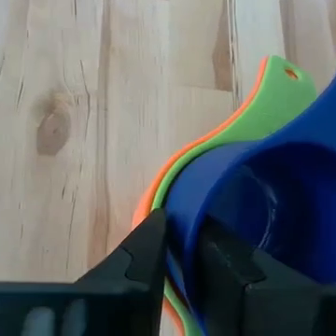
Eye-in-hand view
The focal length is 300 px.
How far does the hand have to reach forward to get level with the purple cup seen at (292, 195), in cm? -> 1.9 cm
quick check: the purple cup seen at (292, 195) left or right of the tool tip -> right
